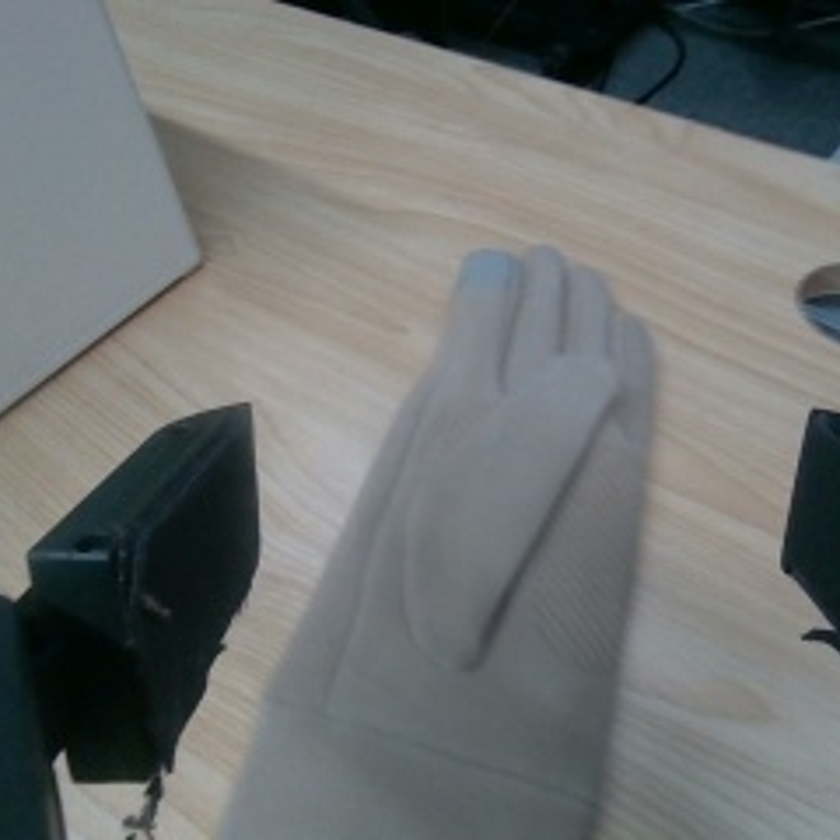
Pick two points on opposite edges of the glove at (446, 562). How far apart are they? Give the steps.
Actual size ~ 8.8 cm
Edge pixels: (347, 529), (626, 622)
Size in the image = sqrt((626 - 347)**2 + (622 - 529)**2) = 294 px
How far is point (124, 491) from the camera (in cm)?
7.4
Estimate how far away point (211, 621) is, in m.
0.08
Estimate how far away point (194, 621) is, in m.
0.08
